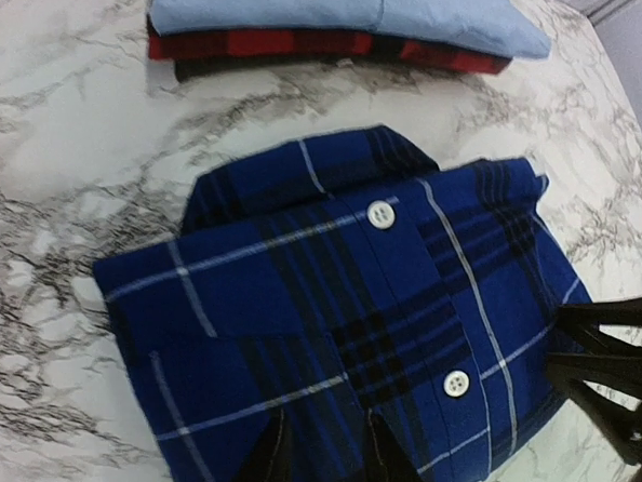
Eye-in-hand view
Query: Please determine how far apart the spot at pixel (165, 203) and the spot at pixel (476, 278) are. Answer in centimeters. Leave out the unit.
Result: 17.1
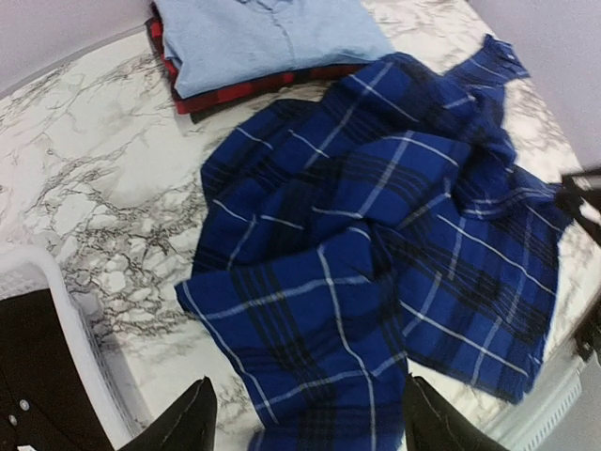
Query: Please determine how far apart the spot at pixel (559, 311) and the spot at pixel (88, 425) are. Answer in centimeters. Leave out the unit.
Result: 63.8
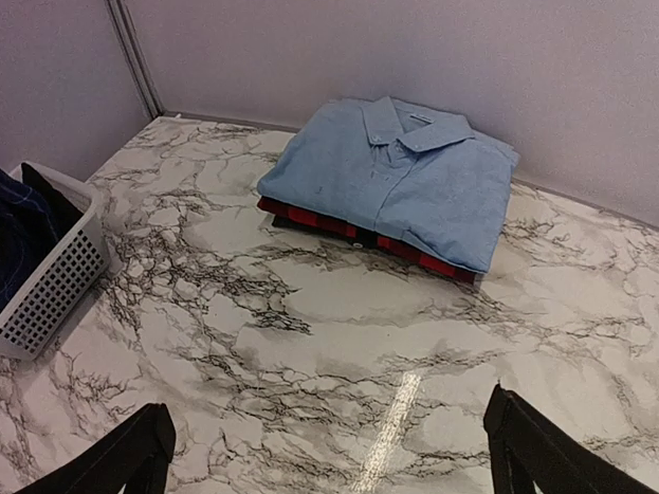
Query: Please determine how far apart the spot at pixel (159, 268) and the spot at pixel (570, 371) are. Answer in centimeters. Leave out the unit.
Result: 50.0
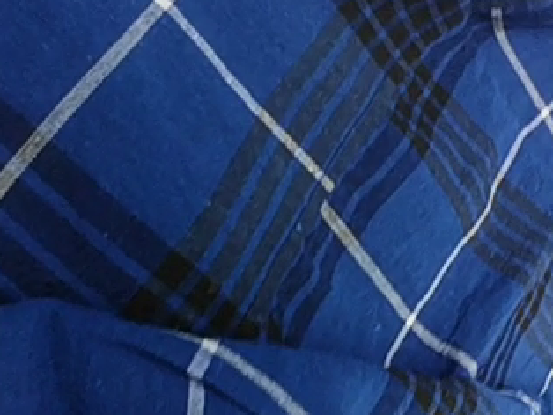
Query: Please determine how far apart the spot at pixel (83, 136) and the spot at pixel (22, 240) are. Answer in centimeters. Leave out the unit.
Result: 2.5
